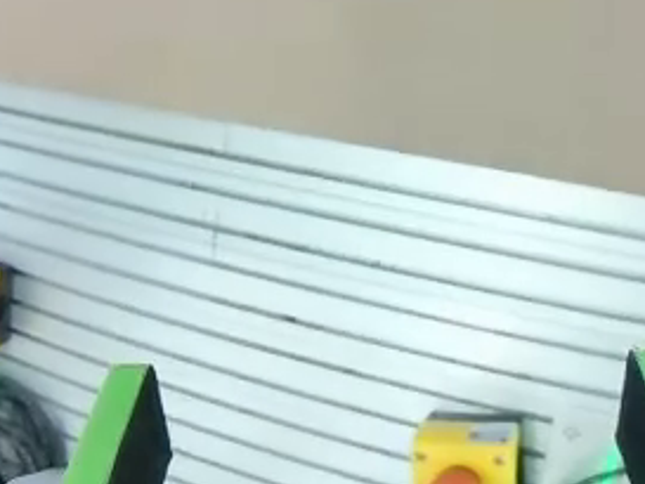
Query: Check the photo: how much farther is point 544,95 than point 116,430? [centimetres] Digits only.
Result: 31.5
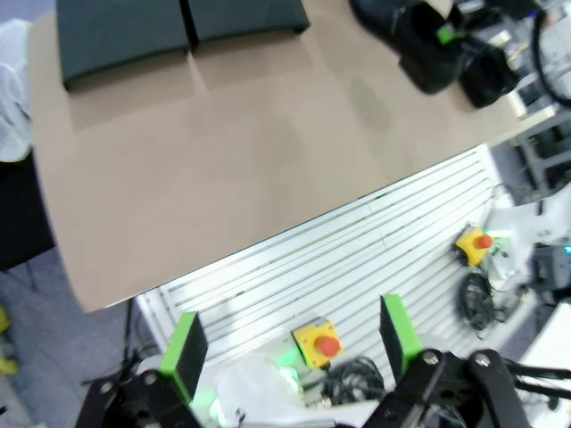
Query: Check the photo: how much farther is point 498,38 than point 330,372? [centimetres] Digits only.
Result: 37.6
